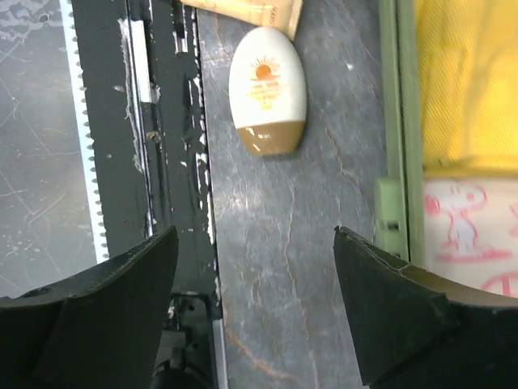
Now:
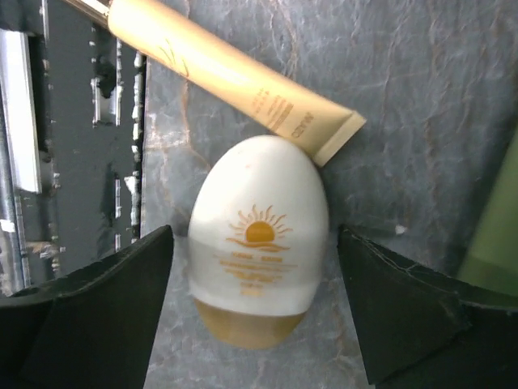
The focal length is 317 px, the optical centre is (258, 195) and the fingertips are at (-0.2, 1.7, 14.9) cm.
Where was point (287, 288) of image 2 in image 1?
[286, 100]
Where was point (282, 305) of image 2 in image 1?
[286, 112]
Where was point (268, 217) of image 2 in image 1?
[265, 61]
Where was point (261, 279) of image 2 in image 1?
[269, 97]
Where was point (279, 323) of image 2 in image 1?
[288, 127]
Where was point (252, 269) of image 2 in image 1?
[263, 93]
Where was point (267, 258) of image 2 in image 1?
[270, 84]
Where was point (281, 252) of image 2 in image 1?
[276, 78]
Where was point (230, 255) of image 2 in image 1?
[250, 89]
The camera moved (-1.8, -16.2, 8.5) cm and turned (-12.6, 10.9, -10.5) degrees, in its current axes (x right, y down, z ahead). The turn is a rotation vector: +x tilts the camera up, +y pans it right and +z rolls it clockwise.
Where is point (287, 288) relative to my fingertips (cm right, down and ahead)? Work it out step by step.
Match in image 1: (286, 100)
Lens distortion: small
Without the rotation = (286, 100) rotated by (12.6, -10.9, 10.5) degrees = (251, 20)
Disparity in y = 20 - 288 = -268 px
Pixels from centre = 20 - 195 = -175 px
Depth = (focal length * move down - pixels from centre * move ahead) / disparity = (317 * (-16.2) - (-175) * 8.5) / (-268) = (-5135.4 - (-1487.5)) / (-268) = -3647.9 / (-268) = 13.6 cm
Right of the camera = (x - centre x) * depth / focal length = (287 - 258) * 13.6 / 317 = 1.2 cm
Down from the camera = (y - centre y) * depth / focal length = (288 - 195) * 13.6 / 317 = 4.0 cm
From the fingertips = (right, down, depth) - fingertips = (1.2, 4.0, 13.6) - (-0.2, 1.7, 14.9) = (1.4, 2.3, -1.3) cm
Between the fingers? maybe
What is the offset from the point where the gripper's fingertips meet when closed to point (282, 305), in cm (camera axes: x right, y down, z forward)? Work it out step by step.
Match in image 1: (286, 112)
Lens distortion: small
Without the rotation = (286, 112) rotated by (12.6, -10.9, 10.5) degrees = (248, 34)
Disparity in y = 34 - 305 = -271 px
Pixels from centre = 34 - 195 = -161 px
Depth = (focal length * move down - pixels from centre * move ahead) / disparity = (317 * (-16.2) - (-161) * 8.5) / (-271) = (-5135.4 - (-1368.5)) / (-271) = -3766.9 / (-271) = 13.9 cm
Right of the camera = (x - centre x) * depth / focal length = (282 - 258) * 13.9 / 317 = 1.1 cm
Down from the camera = (y - centre y) * depth / focal length = (305 - 195) * 13.9 / 317 = 4.8 cm
From the fingertips = (right, down, depth) - fingertips = (1.1, 4.8, 13.9) - (-0.2, 1.7, 14.9) = (1.3, 3.1, -1.0) cm
Between the fingers? maybe
